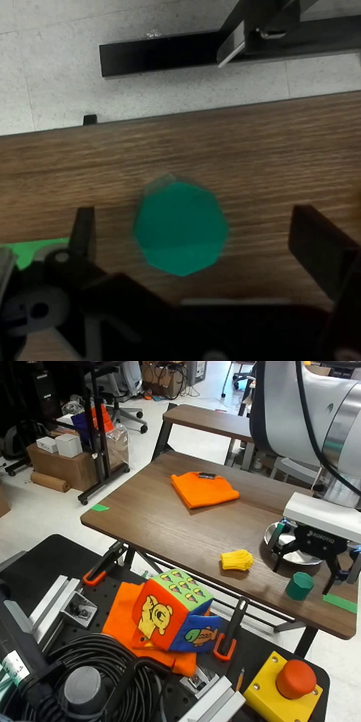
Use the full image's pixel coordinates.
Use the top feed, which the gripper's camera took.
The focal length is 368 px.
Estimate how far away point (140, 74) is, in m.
0.812
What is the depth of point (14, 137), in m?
0.196
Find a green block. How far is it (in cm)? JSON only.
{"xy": [181, 228], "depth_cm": 14.5}
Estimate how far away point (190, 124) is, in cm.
19.1
